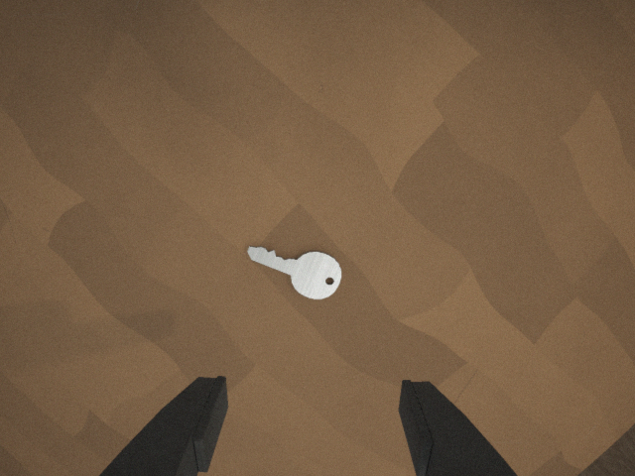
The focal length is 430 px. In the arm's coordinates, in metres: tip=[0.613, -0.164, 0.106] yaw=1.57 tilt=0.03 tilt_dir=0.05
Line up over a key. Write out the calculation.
Key: pixel (304, 270)
Going straight down, the gripper lands at: (315, 277)
Offset right in the picture ≈ -0.006 m
Offset up in the picture ≈ 0.003 m
Picture right, in the arm's axes = (cos(yaw), sin(yaw)) = (cos(1.57), sin(1.57)) = (0.001, 1.000)
Picture up, in the arm's axes = (-sin(yaw), cos(yaw)) = (-1.000, 0.001)
Move = offset right × picture right + offset up × picture up = -0.006 × (0.001, 1.000) + 0.003 × (-1.000, 0.001) = (-0.003, -0.006) m
Target = tip + move = (0.613, -0.164) + (-0.003, -0.006) = (0.610, -0.170) m
Length of the move = √((-0.003)² + (-0.006)²) = 0.007 m
Lined up before moving (within 0.02 m)? 0.007 < 0.02, so yes
